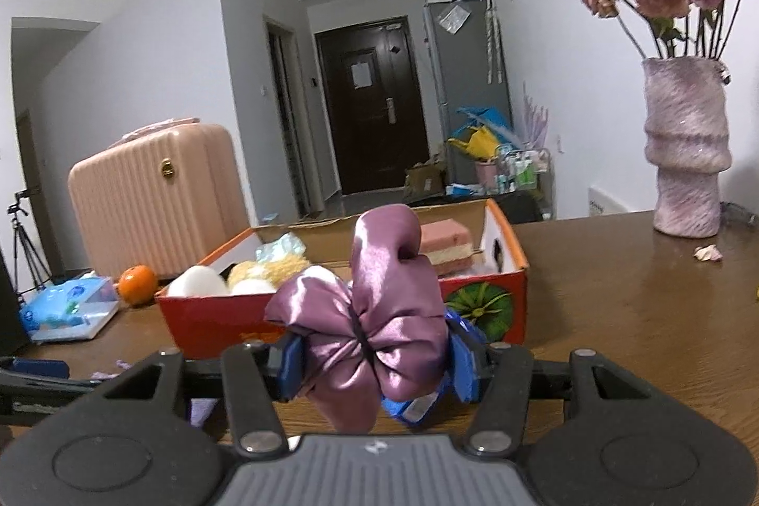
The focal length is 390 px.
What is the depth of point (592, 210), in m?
1.330
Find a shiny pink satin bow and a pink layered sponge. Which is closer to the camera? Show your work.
Shiny pink satin bow: pixel (396, 302), depth ≈ 12.0 cm
Pink layered sponge: pixel (445, 241), depth ≈ 32.3 cm
Depths: 12.0 < 32.3
Closer to the camera: shiny pink satin bow
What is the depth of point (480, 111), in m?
2.543
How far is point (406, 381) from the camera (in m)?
0.116
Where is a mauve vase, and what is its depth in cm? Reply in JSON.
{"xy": [687, 129], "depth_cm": 36.1}
